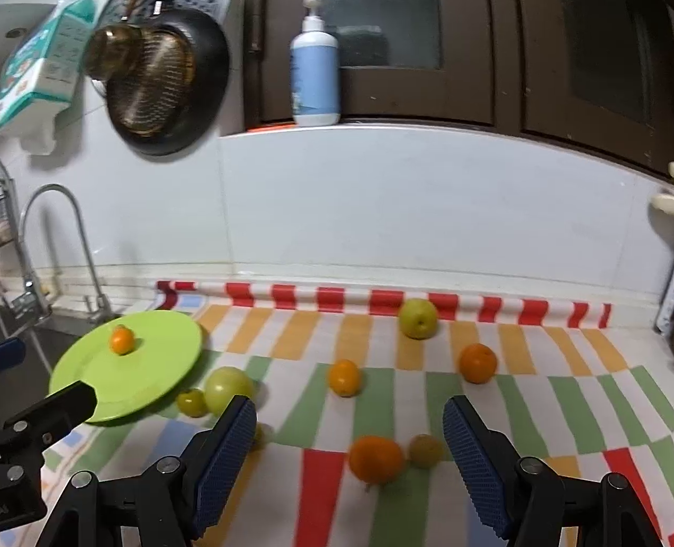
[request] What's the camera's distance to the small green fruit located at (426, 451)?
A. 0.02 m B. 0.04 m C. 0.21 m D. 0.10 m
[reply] C.
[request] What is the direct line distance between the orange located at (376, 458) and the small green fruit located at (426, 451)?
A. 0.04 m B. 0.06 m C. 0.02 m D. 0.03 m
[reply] A.
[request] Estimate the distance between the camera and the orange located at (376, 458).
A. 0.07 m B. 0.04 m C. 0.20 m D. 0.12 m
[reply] C.
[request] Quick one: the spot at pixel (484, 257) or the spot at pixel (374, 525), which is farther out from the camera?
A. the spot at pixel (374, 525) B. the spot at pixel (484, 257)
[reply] B.
